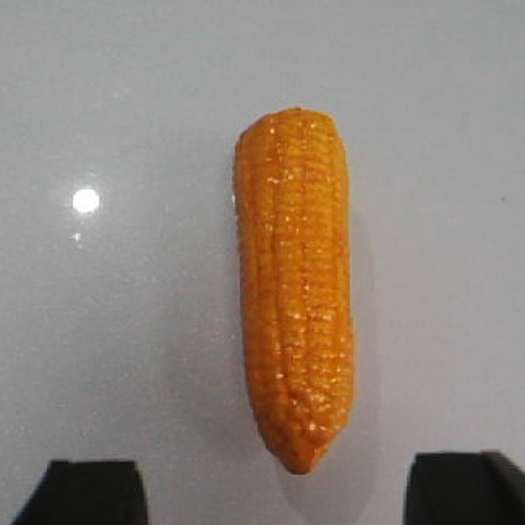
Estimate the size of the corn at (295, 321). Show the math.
Actual span ≈ 13.3 cm
Opposite edges: (288, 109), (300, 473)
Apparent span = √((300 − 288)² + (473 − 109)²) = 364 px
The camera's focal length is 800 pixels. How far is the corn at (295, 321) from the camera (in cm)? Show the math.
Depth = focal length × actual span / apparent span = 800 × 13.3 / 364 = 29.2 cm
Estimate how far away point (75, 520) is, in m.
0.096
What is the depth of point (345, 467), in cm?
28.8
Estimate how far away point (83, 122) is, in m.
0.350
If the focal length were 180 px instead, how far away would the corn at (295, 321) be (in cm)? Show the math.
Depth = focal length × actual span / apparent span = 180 × 13.3 / 364 = 6.6 cm
